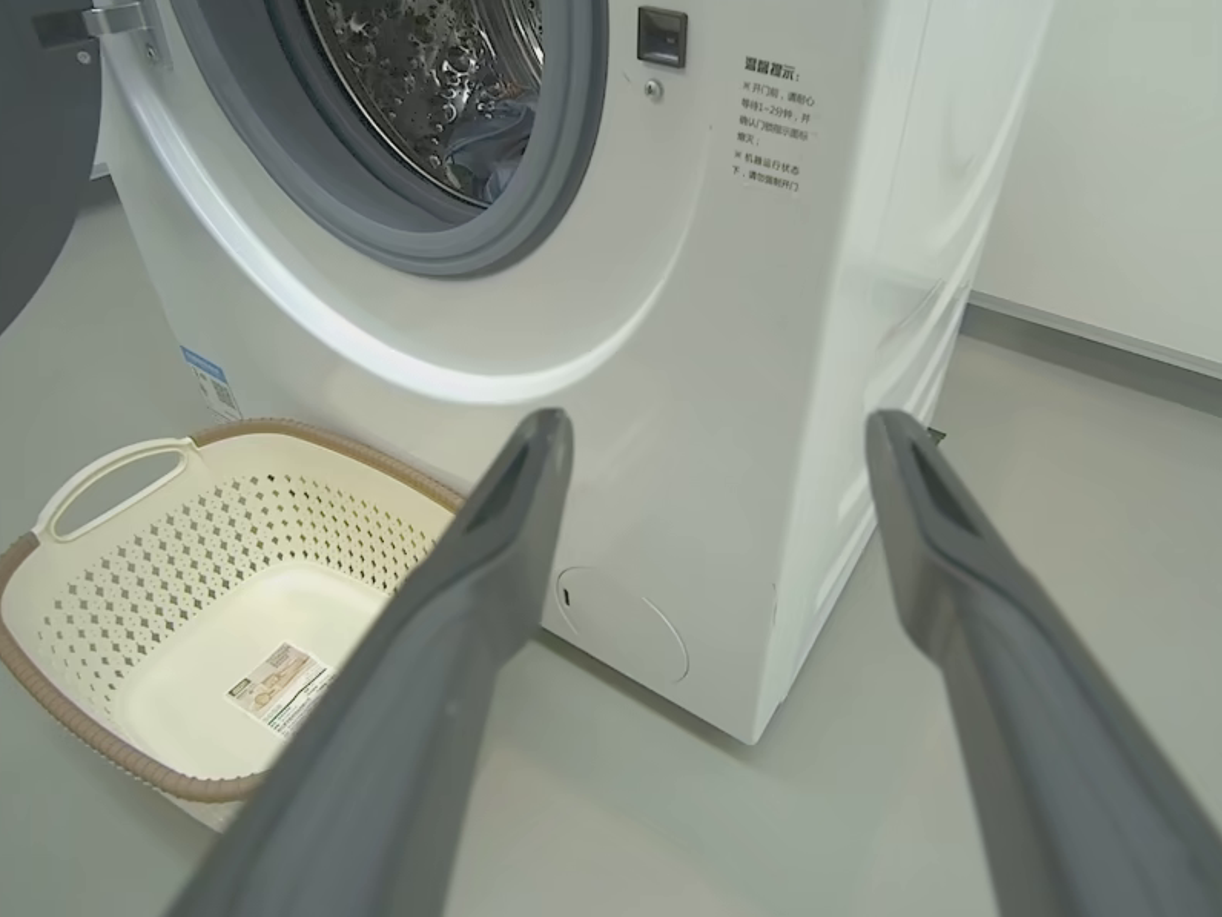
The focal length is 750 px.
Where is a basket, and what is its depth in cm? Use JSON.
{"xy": [180, 615], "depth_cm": 59.1}
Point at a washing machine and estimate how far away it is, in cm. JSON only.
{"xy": [570, 82], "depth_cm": 34.1}
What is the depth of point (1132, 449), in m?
0.88
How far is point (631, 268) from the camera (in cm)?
37.7
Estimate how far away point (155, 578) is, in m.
0.57
